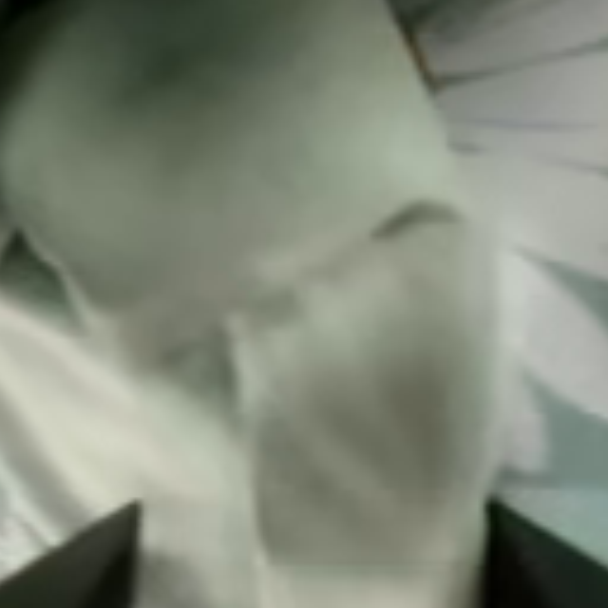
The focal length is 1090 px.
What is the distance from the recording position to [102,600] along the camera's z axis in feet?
0.534

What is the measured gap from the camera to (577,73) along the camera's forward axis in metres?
0.127

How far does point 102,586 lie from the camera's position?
16.2 centimetres

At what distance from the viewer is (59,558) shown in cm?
16.3

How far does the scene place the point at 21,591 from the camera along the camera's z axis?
0.149m

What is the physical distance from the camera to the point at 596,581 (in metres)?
0.155
